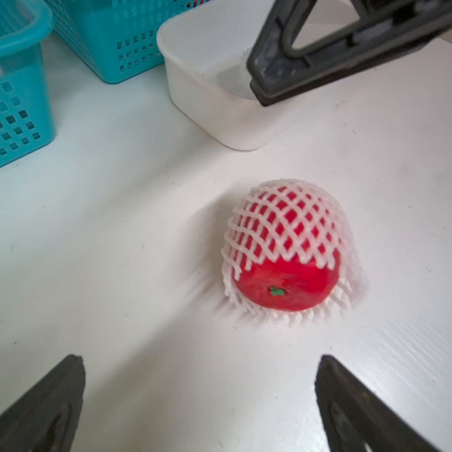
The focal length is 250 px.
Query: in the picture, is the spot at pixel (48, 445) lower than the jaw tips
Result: Yes.
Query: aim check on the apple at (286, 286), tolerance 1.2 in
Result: No.
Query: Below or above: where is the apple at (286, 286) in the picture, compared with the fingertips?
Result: Above.
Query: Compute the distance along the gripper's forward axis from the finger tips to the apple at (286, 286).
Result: Approximately 2.1 in.
